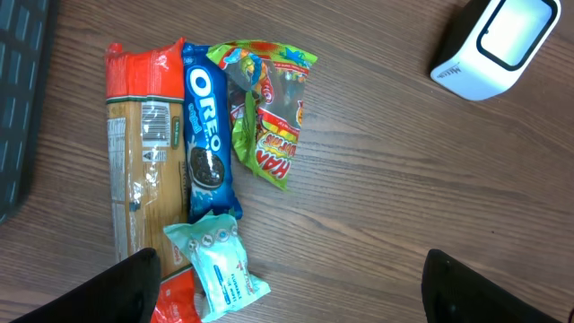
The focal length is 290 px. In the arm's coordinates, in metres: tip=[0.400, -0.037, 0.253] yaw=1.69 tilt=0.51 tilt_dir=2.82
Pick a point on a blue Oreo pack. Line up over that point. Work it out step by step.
Blue Oreo pack: pixel (206, 128)
Spot straight below the gripper: (235, 190)
Gap right in the picture ≈ -0.032 m
Gap up in the picture ≈ 0.068 m
Picture right, in the arm's axes = (cos(yaw), sin(yaw)) = (cos(1.69), sin(1.69)) = (-0.119, 0.993)
Picture up, in the arm's axes = (-sin(yaw), cos(yaw)) = (-0.993, -0.119)
Move = gap right × picture right + gap up × picture up = -0.032 × (-0.119, 0.993) + 0.068 × (-0.993, -0.119) = (-0.064, -0.040) m
Goal = tip + move = (0.400, -0.037) + (-0.064, -0.040) = (0.336, -0.077) m
Length of the move = √((-0.064)² + (-0.040)²) = 0.075 m
Already lined up (within 0.02 m)? 0.075 ≥ 0.02, so no
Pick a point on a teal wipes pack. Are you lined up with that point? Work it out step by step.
Teal wipes pack: pixel (208, 242)
Spot straight below the gripper: (235, 190)
Gap right in the picture ≈ -0.029 m
Gap up in the picture ≈ -0.048 m
Picture right, in the arm's axes = (cos(yaw), sin(yaw)) = (cos(1.69), sin(1.69)) = (-0.119, 0.993)
Picture up, in the arm's axes = (-sin(yaw), cos(yaw)) = (-0.993, -0.119)
Move = gap right × picture right + gap up × picture up = -0.029 × (-0.119, 0.993) + (-0.048) × (-0.993, -0.119) = (0.051, -0.023) m
Goal = tip + move = (0.400, -0.037) + (0.051, -0.023) = (0.451, -0.060) m
Length of the move = √(0.051² + (-0.023)²) = 0.056 m
Lined up (within 0.02 m)? 0.056 ≥ 0.02, so no
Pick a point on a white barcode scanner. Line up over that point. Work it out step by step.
White barcode scanner: pixel (500, 30)
Spot straight below the gripper: (235, 190)
Gap right in the picture ≈ 0.302 m
Gap up in the picture ≈ 0.194 m
Picture right, in the arm's axes = (cos(yaw), sin(yaw)) = (cos(1.69), sin(1.69)) = (-0.119, 0.993)
Picture up, in the arm's axes = (-sin(yaw), cos(yaw)) = (-0.993, -0.119)
Move = gap right × picture right + gap up × picture up = 0.302 × (-0.119, 0.993) + 0.194 × (-0.993, -0.119) = (-0.229, 0.277) m
Goal = tip + move = (0.400, -0.037) + (-0.229, 0.277) = (0.171, 0.240) m
Length of the move = √((-0.229)² + 0.277²) = 0.359 m
Already lined up (within 0.02 m)? 0.359 ≥ 0.02, so no
